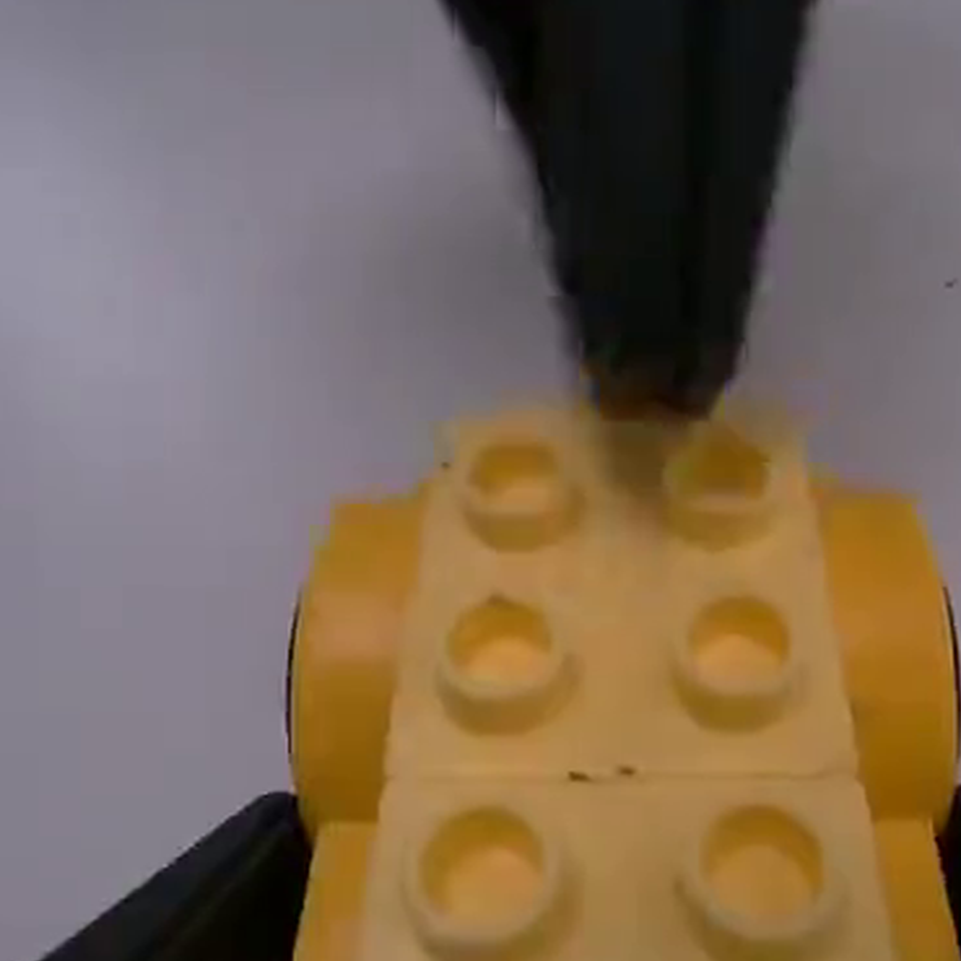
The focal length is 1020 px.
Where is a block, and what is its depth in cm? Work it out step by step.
Location: (640, 931)
Opposite edges: (364, 932), (886, 932)
Apparent size = 886 − 364 = 522 px
Real size ≈ 3.1 cm
Distance = focal length × real size / apparent size = 1020 × 3.1 / 522 = 6.1 cm
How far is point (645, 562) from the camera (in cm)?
7.9
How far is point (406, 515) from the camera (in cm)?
9.3
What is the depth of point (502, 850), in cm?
6.5
